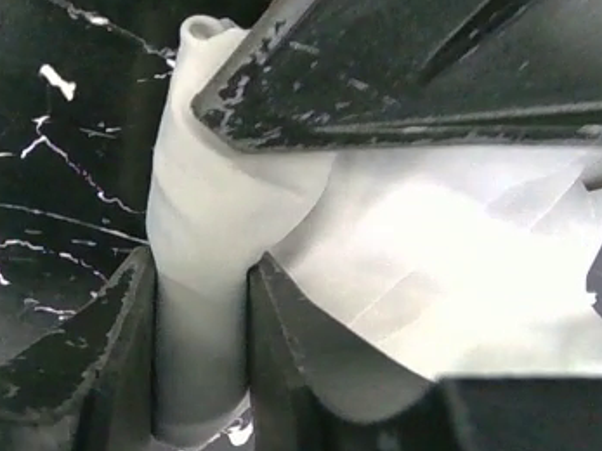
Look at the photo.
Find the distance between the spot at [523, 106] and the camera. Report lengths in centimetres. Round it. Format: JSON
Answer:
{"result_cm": 10}
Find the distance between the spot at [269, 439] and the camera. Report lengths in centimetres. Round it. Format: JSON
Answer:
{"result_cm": 10}
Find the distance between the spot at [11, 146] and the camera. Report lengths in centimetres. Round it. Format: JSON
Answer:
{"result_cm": 13}
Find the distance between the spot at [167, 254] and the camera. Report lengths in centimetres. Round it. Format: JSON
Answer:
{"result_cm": 13}
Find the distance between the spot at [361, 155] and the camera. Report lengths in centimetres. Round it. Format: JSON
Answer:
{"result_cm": 15}
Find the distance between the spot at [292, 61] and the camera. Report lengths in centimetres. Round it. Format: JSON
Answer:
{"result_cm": 10}
